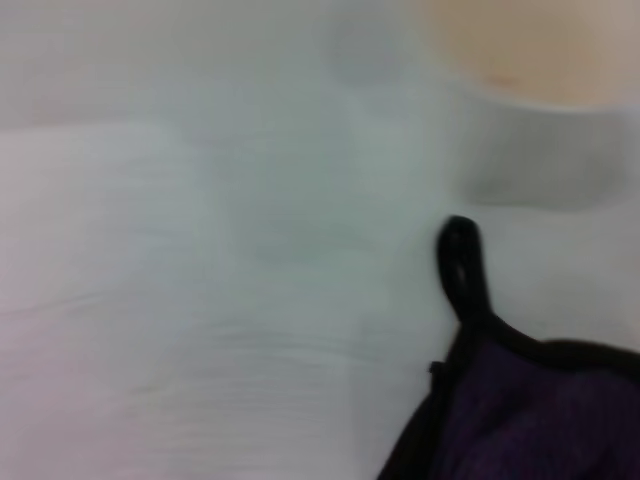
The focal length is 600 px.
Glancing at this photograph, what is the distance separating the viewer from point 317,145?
0.25 meters

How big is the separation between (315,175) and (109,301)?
9.4 centimetres

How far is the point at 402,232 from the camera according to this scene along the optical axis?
24.4 centimetres

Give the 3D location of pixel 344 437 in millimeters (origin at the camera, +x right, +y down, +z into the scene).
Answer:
(6, 70, 217)

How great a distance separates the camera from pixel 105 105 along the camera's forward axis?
0.841ft

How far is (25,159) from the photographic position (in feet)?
0.81

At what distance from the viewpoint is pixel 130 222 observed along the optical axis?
0.788ft

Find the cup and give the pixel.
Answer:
[540, 60]

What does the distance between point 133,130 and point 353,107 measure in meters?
0.09

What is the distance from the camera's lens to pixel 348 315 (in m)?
0.23

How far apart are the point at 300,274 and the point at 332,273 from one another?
0.01m

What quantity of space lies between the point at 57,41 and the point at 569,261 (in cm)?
23.5

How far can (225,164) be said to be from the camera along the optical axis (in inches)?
9.82

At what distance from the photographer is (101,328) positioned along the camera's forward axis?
0.747 feet

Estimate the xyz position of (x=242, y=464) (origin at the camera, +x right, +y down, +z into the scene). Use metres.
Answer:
(-0.030, 0.078, 0.214)

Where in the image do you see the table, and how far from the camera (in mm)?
(201,251), 238 mm

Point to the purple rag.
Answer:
[530,421]
